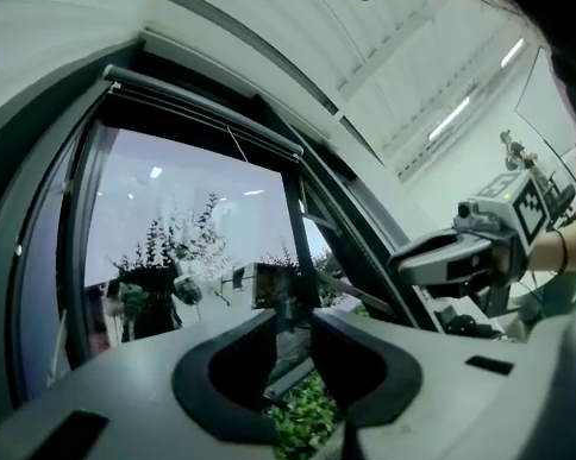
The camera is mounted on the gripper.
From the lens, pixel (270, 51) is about 99.6cm away.
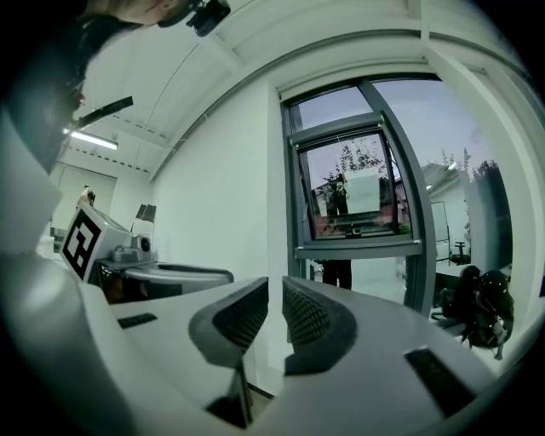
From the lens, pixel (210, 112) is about 141.2cm away.
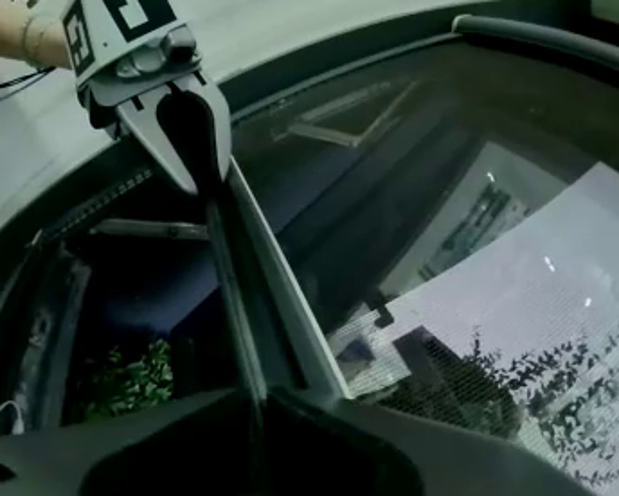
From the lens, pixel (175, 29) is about 15.9cm away.
